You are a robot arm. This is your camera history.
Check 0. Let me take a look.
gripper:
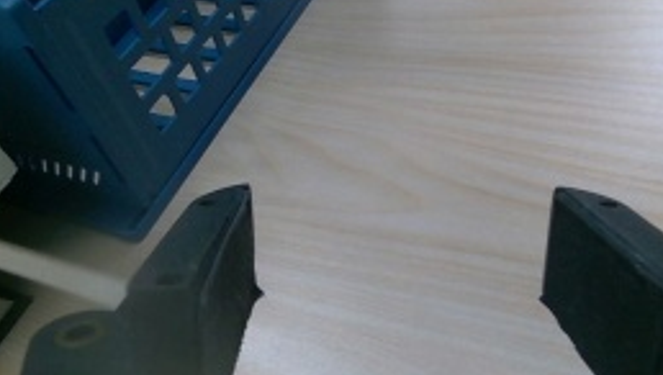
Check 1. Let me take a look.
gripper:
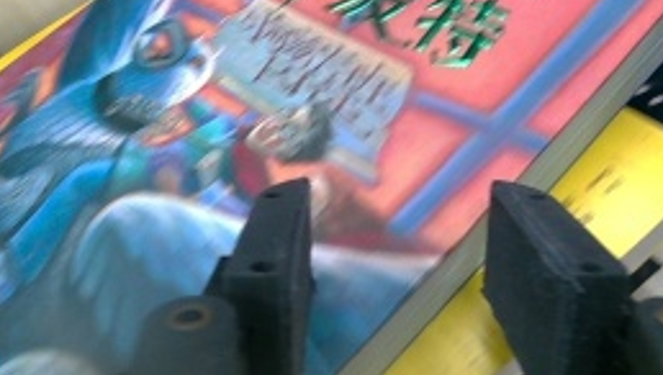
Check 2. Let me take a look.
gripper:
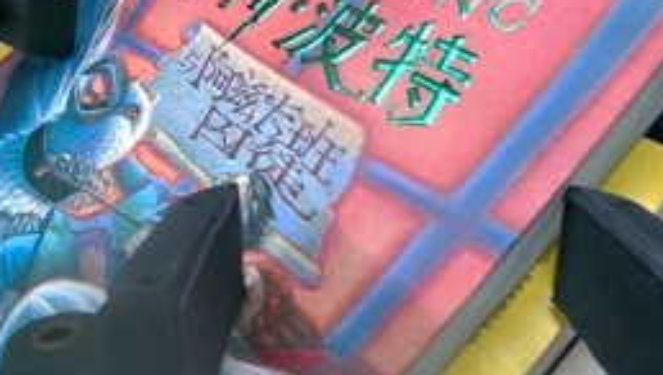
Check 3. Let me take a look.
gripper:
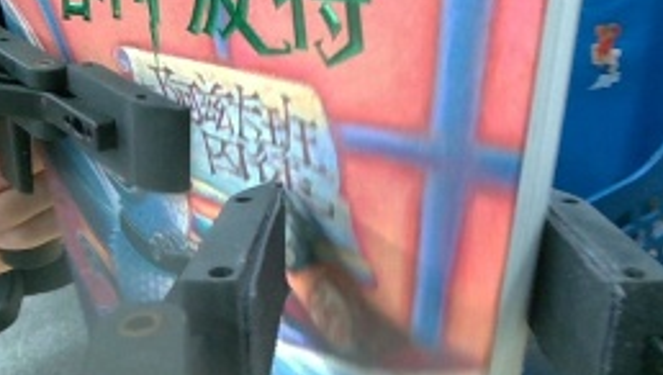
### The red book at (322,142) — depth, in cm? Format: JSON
{"answer_cm": 9.2}

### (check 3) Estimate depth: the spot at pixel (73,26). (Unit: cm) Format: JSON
{"answer_cm": 15.8}

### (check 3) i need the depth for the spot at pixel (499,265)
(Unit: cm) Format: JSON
{"answer_cm": 7.8}

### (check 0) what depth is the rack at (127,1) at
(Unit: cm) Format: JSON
{"answer_cm": 18.6}

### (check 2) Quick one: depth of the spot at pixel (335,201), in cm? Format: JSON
{"answer_cm": 9.7}

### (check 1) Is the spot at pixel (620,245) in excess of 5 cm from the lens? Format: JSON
{"answer": true}

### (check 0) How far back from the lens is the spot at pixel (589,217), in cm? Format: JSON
{"answer_cm": 8.7}

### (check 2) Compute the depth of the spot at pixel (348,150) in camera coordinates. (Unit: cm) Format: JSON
{"answer_cm": 10.1}

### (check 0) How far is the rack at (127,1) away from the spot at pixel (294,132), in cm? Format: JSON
{"answer_cm": 8.2}

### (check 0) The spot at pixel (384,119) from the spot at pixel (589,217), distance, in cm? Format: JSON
{"answer_cm": 15.1}

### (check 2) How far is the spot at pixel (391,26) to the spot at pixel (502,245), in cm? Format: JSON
{"answer_cm": 5.5}

